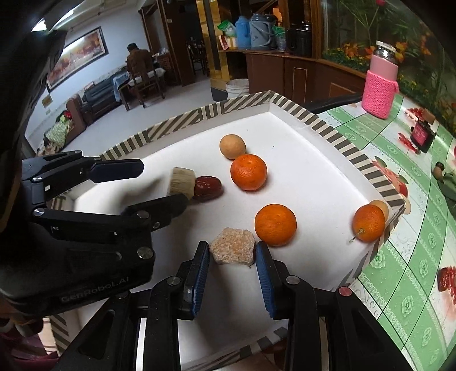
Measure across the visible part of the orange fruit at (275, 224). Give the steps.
Physical span ≈ 3.1 cm
Opposite edges: (258, 211), (292, 237)
Span in pixels = √((292 − 258)² + (237 − 211)²) = 43 px
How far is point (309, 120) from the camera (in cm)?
17.7
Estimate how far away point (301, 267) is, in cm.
11.9
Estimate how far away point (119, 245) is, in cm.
6.4
